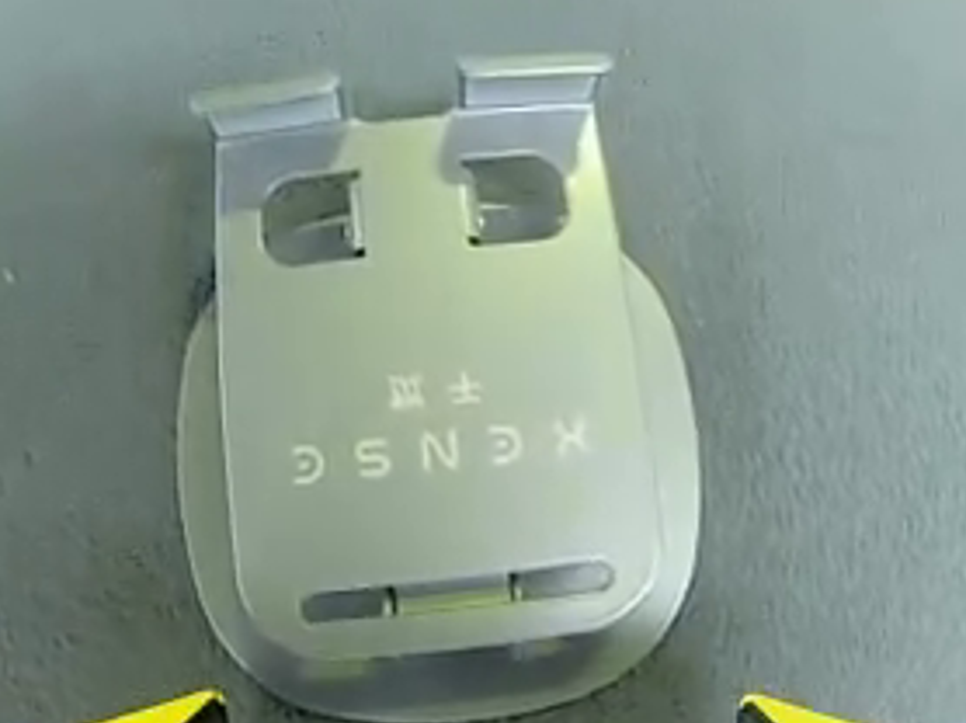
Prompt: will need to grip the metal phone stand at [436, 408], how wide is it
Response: For the metal phone stand at [436, 408], the width is 8.4 centimeters.

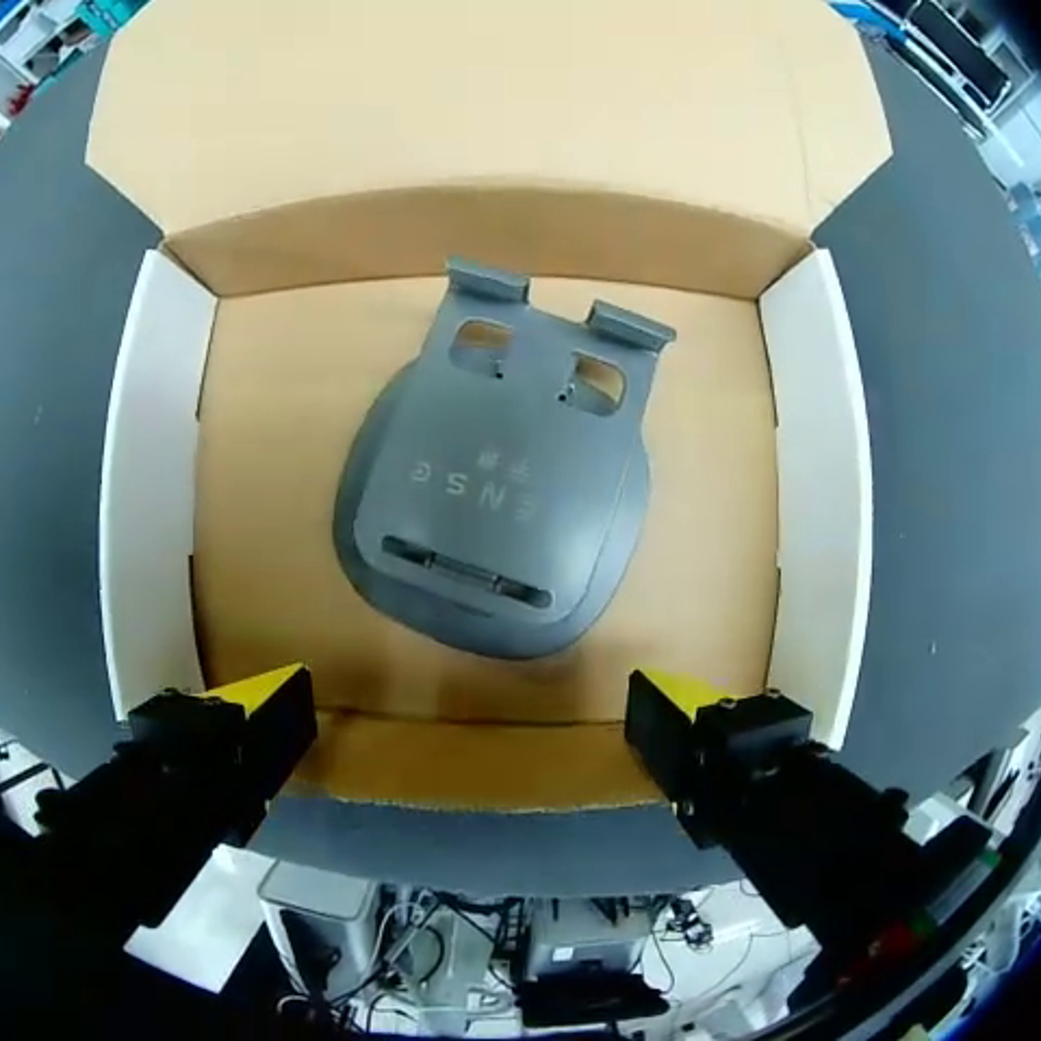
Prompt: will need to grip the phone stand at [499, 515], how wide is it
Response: For the phone stand at [499, 515], the width is 8.1 centimeters.

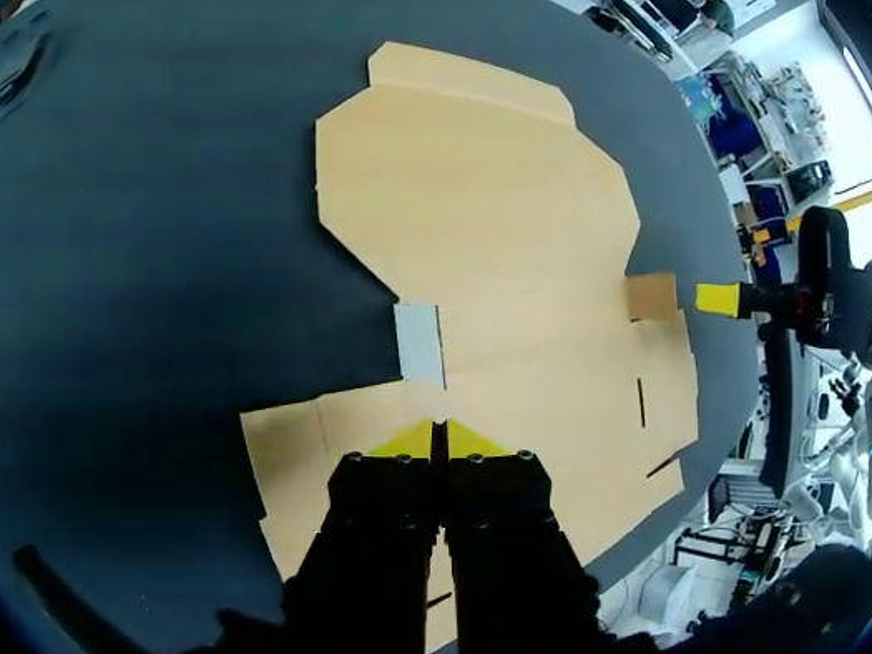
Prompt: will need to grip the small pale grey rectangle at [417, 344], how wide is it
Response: For the small pale grey rectangle at [417, 344], the width is 2.1 centimeters.

